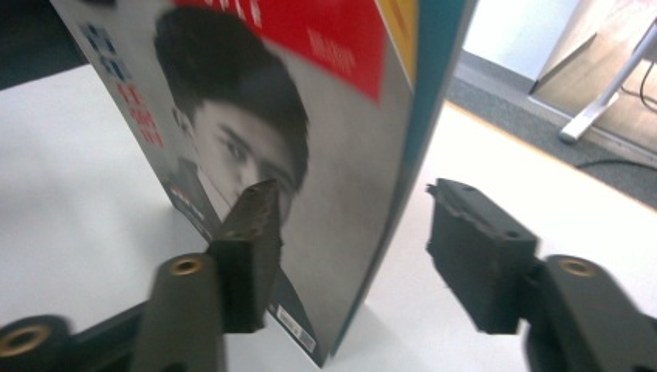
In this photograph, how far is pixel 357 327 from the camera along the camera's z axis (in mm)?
261

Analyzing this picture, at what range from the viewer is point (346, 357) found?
0.807 feet

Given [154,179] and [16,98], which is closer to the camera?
[154,179]

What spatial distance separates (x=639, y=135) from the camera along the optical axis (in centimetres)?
151.1

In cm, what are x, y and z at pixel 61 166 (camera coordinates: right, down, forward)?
(-29.1, -2.1, 36.4)

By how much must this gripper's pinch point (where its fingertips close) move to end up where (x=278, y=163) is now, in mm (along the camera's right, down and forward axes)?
(-30, -16, 30)

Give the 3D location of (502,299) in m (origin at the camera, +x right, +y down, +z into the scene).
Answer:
(0.040, 0.026, 0.076)

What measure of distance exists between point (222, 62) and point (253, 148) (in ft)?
0.117

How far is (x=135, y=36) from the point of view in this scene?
6.67 inches

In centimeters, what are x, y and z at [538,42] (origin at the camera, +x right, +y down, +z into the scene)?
(97.6, -66.3, 154.8)

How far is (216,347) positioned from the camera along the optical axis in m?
0.047

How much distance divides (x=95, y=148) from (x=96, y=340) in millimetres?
407

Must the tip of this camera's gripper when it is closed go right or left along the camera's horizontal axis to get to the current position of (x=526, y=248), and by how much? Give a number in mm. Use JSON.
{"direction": "right", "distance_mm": 34}

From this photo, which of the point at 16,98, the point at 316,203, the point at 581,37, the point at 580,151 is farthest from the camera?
the point at 581,37

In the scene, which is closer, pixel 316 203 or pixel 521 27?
pixel 316 203

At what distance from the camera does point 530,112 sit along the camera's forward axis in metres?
1.599

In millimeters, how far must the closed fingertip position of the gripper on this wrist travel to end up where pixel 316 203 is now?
28

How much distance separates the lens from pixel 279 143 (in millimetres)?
133

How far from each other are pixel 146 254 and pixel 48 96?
32.0cm

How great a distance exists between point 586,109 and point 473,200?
193.8 cm

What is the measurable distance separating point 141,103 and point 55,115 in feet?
1.002

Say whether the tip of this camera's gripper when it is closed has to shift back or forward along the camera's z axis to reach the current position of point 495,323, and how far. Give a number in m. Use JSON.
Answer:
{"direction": "back", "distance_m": 0.035}

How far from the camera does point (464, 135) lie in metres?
0.422

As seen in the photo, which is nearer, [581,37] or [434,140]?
[434,140]

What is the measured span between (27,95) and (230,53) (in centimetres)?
49.8

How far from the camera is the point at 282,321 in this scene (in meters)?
0.250

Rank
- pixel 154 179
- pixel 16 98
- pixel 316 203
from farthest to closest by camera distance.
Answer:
pixel 16 98
pixel 154 179
pixel 316 203
